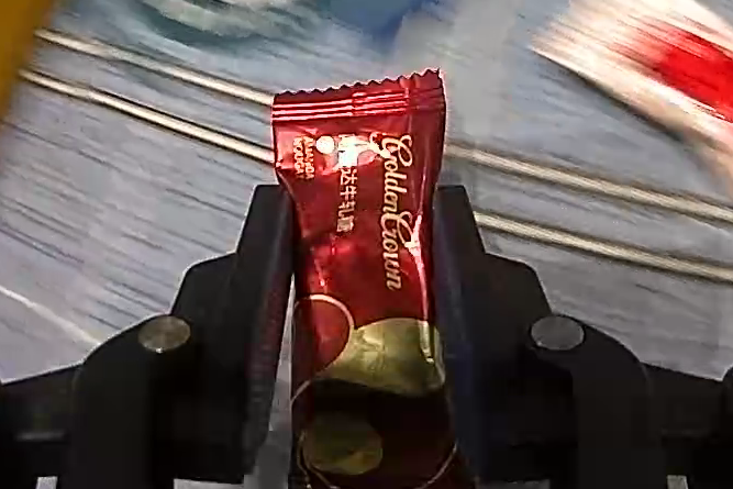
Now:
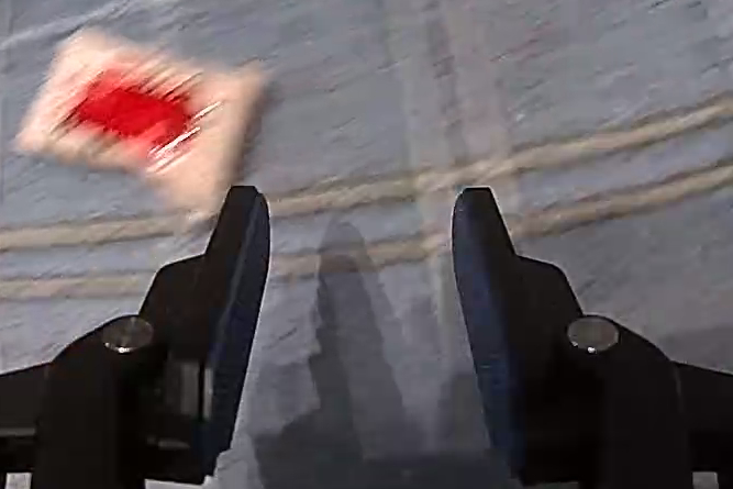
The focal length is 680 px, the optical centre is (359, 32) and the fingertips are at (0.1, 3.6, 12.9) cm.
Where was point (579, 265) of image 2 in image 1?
out of view
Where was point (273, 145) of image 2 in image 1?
out of view
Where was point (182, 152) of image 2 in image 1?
out of view
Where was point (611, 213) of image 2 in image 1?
out of view
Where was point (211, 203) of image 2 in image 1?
out of view
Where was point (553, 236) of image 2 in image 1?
out of view
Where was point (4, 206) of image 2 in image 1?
[502, 115]
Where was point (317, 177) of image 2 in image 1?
out of view
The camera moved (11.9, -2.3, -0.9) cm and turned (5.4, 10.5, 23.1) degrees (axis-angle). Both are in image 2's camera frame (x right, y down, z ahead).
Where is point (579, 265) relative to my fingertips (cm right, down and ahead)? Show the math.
Match in image 1: out of view, so can't triangulate
Depth by eye ≈ 14.0 cm
Right of the camera ≈ 4.9 cm
Down from the camera ≈ 5.2 cm
Offset = (right, down, depth) - fingertips = (4.9, 5.2, 14.0) - (0.1, 3.6, 12.9) = (4.8, 1.6, 1.1) cm
Between the fingers? maybe
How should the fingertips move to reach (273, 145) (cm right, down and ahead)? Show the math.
Match in image 1: out of view, so can't triangulate
Depth by eye ≈ 17.0 cm
Right of the camera = (x - centre x) × depth / focal length = (273 - 359) × 17.0 / 680 = -2.1 cm
Down from the camera = (y - centre y) × depth / focal length = (145 - 32) × 17.0 / 680 = 2.8 cm
Offset = (right, down, depth) - fingertips = (-2.1, 2.8, 17.0) - (0.1, 3.6, 12.9) = (-2.2, -0.8, 4.1) cm
Between the fingers? no
